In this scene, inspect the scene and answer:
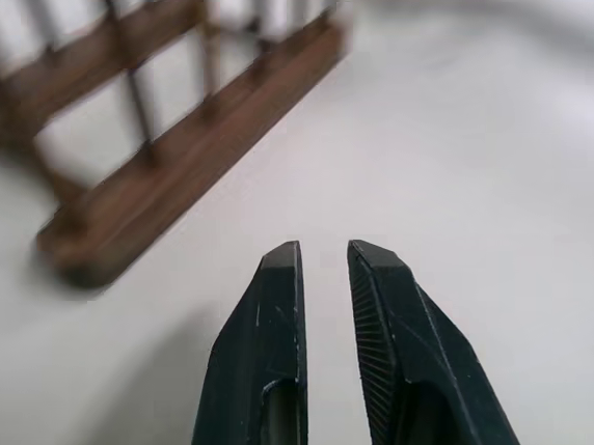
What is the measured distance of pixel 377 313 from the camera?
0.071 metres

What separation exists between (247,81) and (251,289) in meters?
0.151

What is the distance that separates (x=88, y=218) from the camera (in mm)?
142

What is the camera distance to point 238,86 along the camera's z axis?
199 millimetres

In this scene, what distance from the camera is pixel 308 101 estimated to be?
0.223 meters

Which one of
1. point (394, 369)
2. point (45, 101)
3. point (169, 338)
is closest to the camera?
point (394, 369)

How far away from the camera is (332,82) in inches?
9.24

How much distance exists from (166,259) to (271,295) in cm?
9.2

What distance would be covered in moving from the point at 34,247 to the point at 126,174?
4.5 centimetres

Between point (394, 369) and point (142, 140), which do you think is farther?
point (142, 140)

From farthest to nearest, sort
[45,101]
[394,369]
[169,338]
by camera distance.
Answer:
[45,101] > [169,338] > [394,369]

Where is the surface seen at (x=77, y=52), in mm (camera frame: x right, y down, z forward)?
(-118, -92, 214)

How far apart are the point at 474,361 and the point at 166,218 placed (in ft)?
0.429

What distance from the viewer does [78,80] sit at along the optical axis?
210 millimetres

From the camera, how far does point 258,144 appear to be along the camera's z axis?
19.9 cm

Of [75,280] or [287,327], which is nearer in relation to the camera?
[287,327]

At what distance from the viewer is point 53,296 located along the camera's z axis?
0.140m

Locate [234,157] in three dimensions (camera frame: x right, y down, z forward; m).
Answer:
(-0.029, -0.031, 0.191)

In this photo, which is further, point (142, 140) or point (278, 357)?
point (142, 140)

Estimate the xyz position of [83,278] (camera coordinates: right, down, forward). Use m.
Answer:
(-0.076, 0.020, 0.142)

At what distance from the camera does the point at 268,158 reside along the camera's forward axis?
0.634ft

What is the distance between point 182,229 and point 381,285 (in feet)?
0.357

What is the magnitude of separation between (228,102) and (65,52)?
10.1cm
